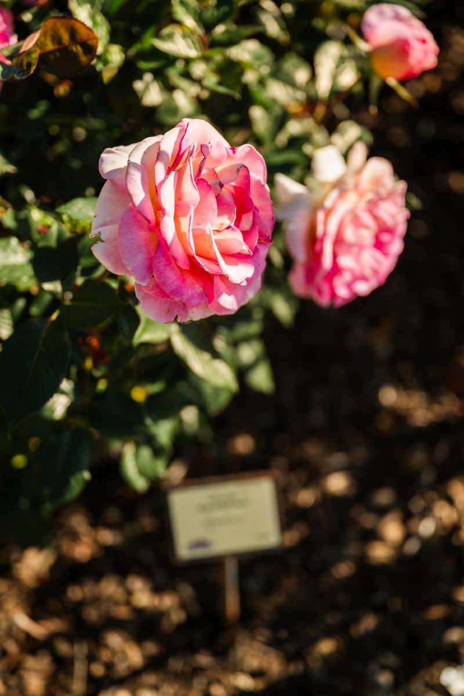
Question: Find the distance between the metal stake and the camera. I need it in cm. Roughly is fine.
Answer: 97 centimetres

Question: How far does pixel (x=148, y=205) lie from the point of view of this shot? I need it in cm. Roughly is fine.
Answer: 56 centimetres

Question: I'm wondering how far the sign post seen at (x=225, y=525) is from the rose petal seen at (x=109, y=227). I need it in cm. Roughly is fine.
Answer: 42 centimetres

